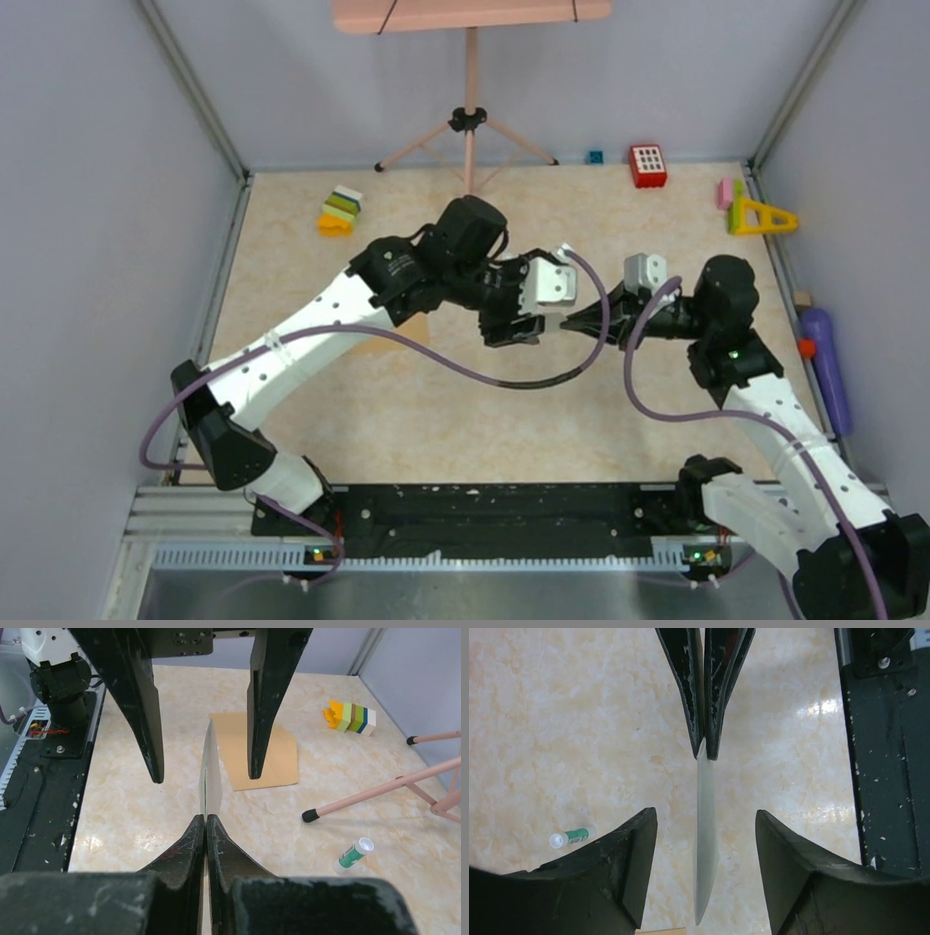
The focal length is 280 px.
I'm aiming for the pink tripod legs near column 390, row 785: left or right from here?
Right.
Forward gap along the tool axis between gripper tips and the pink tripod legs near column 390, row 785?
About 17.6 centimeters.
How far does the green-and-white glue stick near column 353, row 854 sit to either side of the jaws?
Right: 19.7 centimeters.
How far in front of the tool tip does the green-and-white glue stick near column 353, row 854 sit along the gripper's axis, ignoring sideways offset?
About 8.9 centimeters.
